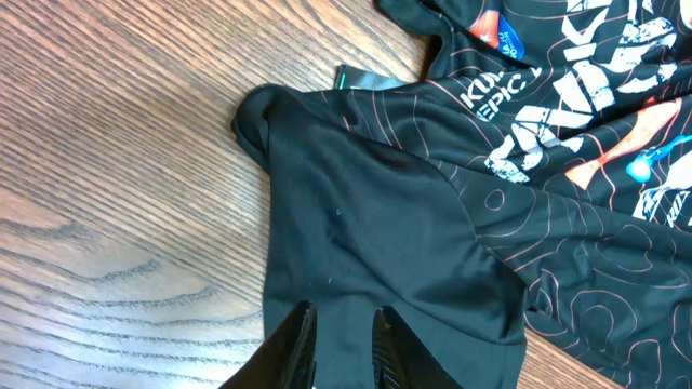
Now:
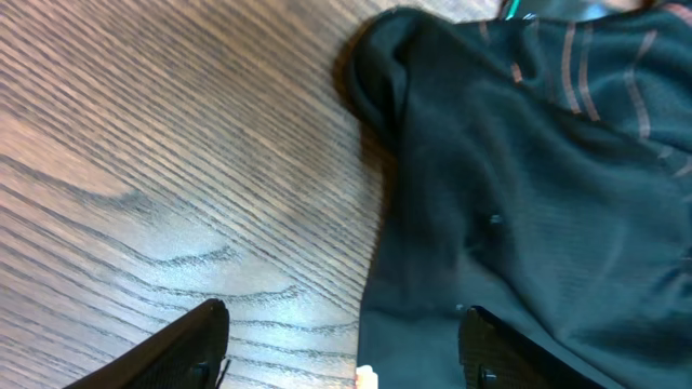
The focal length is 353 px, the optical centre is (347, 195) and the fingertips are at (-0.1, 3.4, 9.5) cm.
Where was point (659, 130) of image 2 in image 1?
[434, 152]
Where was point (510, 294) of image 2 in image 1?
[365, 269]
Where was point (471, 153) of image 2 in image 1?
[312, 170]
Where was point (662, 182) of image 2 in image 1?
[440, 181]
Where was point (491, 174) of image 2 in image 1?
[328, 183]
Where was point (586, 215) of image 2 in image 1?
[401, 207]
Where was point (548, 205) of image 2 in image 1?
[375, 202]
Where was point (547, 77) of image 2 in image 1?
[364, 123]
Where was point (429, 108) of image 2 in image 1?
[283, 144]
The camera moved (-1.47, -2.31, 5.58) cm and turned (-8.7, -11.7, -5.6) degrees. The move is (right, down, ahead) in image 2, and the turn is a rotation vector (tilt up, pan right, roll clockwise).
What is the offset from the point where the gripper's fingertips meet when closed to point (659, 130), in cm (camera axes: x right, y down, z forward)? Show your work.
Match in image 1: (434, 152)
Lens distortion: small
Without the rotation = (434, 152) rotated by (8.7, 11.7, 5.6) degrees = (527, 104)
Parallax in x = 527 - 659 = -132 px
Pixels from centre = 527 - 347 = 180 px
Depth = (focal length * move right - pixels from centre * move ahead) / parallax = (353 * (-1.47) - 180 * 5.58) / (-132) = (-518.91 - 1004.4) / (-132) = -1523.31 / (-132) = 11.5 cm
Right of the camera ≈ 10.3 cm
Down from the camera ≈ -2.2 cm
Offset = (right, down, depth) - fingertips = (10.3, -2.2, 11.5) - (-0.1, 3.4, 9.5) = (10.4, -5.6, 2.0) cm
Between the fingers? no
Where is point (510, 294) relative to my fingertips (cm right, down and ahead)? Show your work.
Match in image 1: (365, 269)
Lens distortion: small
Without the rotation = (365, 269) rotated by (8.7, 11.7, 5.6) degrees = (433, 221)
Parallax in x = 433 - 510 = -77 px
Pixels from centre = 433 - 347 = 86 px
Depth = (focal length * move right - pixels from centre * move ahead) / parallax = (353 * (-1.47) - 86 * 5.58) / (-77) = (-518.91 - 479.88) / (-77) = -998.79 / (-77) = 13.0 cm
Right of the camera = (x - centre x) * depth / focal length = (510 - 347) * 13.0 / 353 = 6.0 cm
Down from the camera = (y - centre y) * depth / focal length = (294 - 195) * 13.0 / 353 = 3.6 cm
Offset = (right, down, depth) - fingertips = (6.0, 3.6, 13.0) - (-0.1, 3.4, 9.5) = (6.1, 0.2, 3.5) cm
Between the fingers? no
